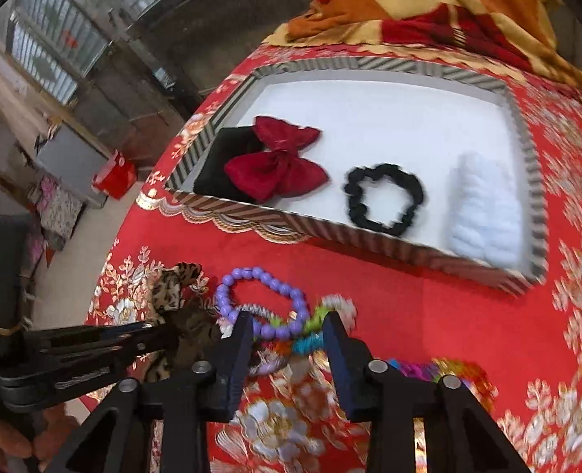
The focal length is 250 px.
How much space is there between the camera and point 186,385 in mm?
64

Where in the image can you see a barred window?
[56,40]

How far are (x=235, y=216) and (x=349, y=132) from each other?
13.8 centimetres

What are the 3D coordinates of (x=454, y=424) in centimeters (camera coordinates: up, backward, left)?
(-5.1, -4.4, -4.7)

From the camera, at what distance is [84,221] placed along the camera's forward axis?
2.246 metres

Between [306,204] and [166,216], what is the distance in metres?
0.172

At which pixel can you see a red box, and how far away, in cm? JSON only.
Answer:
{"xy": [114, 174], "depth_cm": 183.1}

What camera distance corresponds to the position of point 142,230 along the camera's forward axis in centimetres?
27.7

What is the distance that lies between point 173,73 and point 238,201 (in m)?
1.125

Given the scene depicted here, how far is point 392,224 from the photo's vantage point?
0.161 metres

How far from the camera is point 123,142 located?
5.484 feet

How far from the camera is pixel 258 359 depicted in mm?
156

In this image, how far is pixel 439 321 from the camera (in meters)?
0.135

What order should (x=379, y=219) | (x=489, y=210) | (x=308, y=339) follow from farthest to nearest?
(x=379, y=219), (x=308, y=339), (x=489, y=210)

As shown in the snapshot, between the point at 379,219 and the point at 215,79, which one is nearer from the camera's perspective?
the point at 379,219

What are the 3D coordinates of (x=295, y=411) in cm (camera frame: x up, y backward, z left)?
(-11.6, -13.8, -0.4)

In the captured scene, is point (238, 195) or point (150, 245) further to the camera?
point (150, 245)

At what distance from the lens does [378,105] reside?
0.234 m

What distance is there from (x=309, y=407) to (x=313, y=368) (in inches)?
1.10
